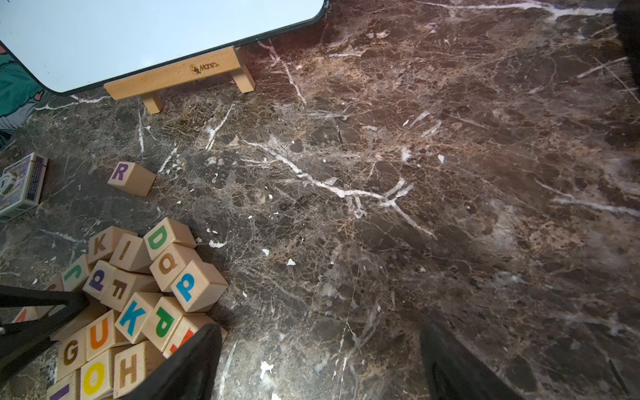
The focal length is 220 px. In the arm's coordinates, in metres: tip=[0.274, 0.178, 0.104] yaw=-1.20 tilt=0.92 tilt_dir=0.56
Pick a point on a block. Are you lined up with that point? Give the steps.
Block: pixel (198, 286)
Where the gripper would land if it went straight down: (347, 326)
Error right in the picture ≈ -0.121 m
Error up in the picture ≈ 0.026 m
Picture right, in the arm's axes = (cos(yaw), sin(yaw)) = (cos(-1.20), sin(-1.20)) = (0.362, -0.932)
Picture up, in the arm's axes = (-sin(yaw), cos(yaw)) = (0.932, 0.362)
Move = error right × picture right + error up × picture up = -0.121 × (0.362, -0.932) + 0.026 × (0.932, 0.362) = (-0.020, 0.122) m
New position = tip + move = (0.274, 0.178) + (-0.020, 0.122) = (0.254, 0.300) m
Distance to move = √((-0.020)² + 0.122²) = 0.124 m
Lined up (within 0.02 m)? 0.124 ≥ 0.02, so no
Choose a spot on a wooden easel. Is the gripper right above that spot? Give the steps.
Wooden easel: pixel (225, 60)
Where the gripper would land if it went straight down: (347, 326)
Error right in the picture ≈ -0.118 m
Error up in the picture ≈ 0.251 m
Picture right, in the arm's axes = (cos(yaw), sin(yaw)) = (cos(-1.20), sin(-1.20)) = (0.362, -0.932)
Picture up, in the arm's axes = (-sin(yaw), cos(yaw)) = (0.932, 0.362)
Move = error right × picture right + error up × picture up = -0.118 × (0.362, -0.932) + 0.251 × (0.932, 0.362) = (0.191, 0.201) m
New position = tip + move = (0.274, 0.178) + (0.191, 0.201) = (0.465, 0.379) m
Distance to move = √(0.191² + 0.201²) = 0.277 m
Lined up (within 0.02 m)? 0.277 ≥ 0.02, so no
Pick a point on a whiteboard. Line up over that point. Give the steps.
Whiteboard: pixel (81, 43)
Where the gripper would land if it went straight down: (347, 326)
Error right in the picture ≈ -0.298 m
Error up in the picture ≈ 0.287 m
Picture right, in the arm's axes = (cos(yaw), sin(yaw)) = (cos(-1.20), sin(-1.20)) = (0.362, -0.932)
Picture up, in the arm's axes = (-sin(yaw), cos(yaw)) = (0.932, 0.362)
Move = error right × picture right + error up × picture up = -0.298 × (0.362, -0.932) + 0.287 × (0.932, 0.362) = (0.160, 0.382) m
New position = tip + move = (0.274, 0.178) + (0.160, 0.382) = (0.434, 0.560) m
Distance to move = √(0.160² + 0.382²) = 0.414 m
Lined up already (within 0.02 m)? 0.414 ≥ 0.02, so no
